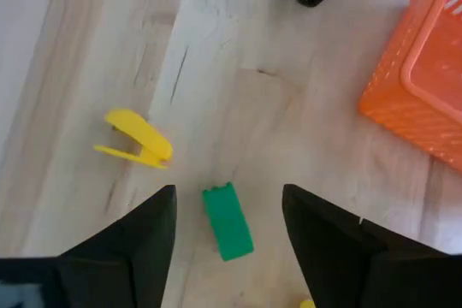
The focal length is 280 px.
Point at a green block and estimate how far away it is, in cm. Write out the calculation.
Location: (227, 224)
Edge pixels: (216, 187), (239, 256)
Size in pixels = √((239 − 216)² + (256 − 187)²) = 73 px
Physical size ≈ 3.7 cm
Distance = focal length × physical size ÷ size in pixels = 280 × 3.7 ÷ 73 = 14.2 cm
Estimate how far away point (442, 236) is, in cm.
16.8
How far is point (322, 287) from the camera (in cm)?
8.1
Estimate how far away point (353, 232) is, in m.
0.070
